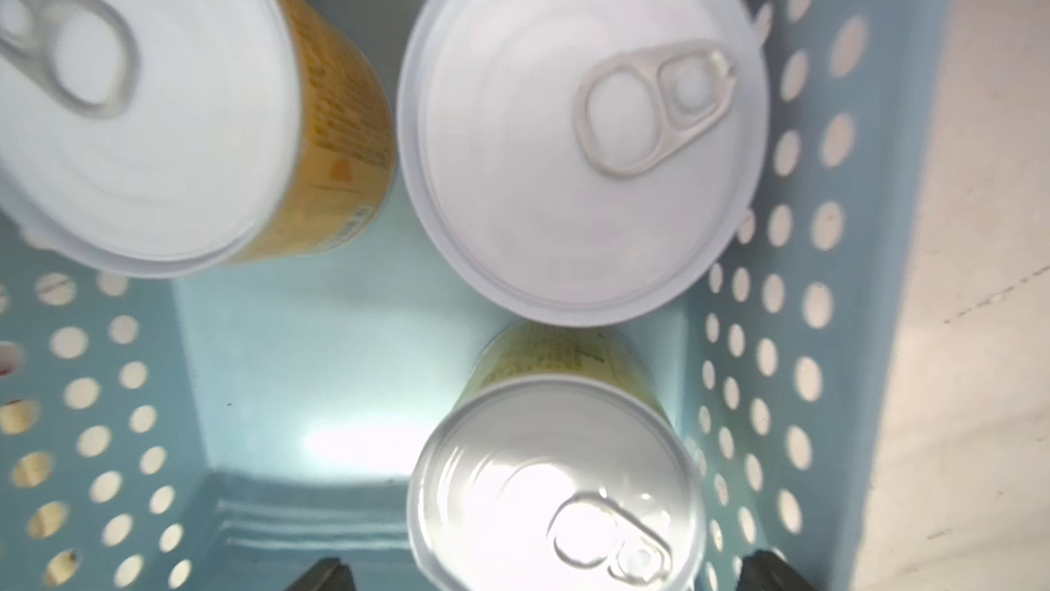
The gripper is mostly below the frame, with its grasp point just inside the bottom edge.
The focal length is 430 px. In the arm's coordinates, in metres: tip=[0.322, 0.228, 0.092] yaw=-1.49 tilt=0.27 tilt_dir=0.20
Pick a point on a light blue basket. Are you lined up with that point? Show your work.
Light blue basket: pixel (307, 361)
Where the gripper would land: (547, 532)
Offset right in the picture: about -0.094 m
Offset up in the picture: about 0.026 m
Picture right, in the arm's axes = (cos(yaw), sin(yaw)) = (cos(-1.49), sin(-1.49)) = (0.081, -0.997)
Picture up, in the arm's axes = (-sin(yaw), cos(yaw)) = (0.997, 0.081)
Move = offset right * picture right + offset up * picture up = -0.094 * (0.081, -0.997) + 0.026 * (0.997, 0.081) = (0.018, 0.096) m
Goal = tip + move = (0.322, 0.228) + (0.018, 0.096) = (0.340, 0.324) m
Length of the move = sqrt(0.018^2 + 0.096^2) = 0.098 m
Lined up (within 0.02 m)? 0.098 >= 0.02, so no
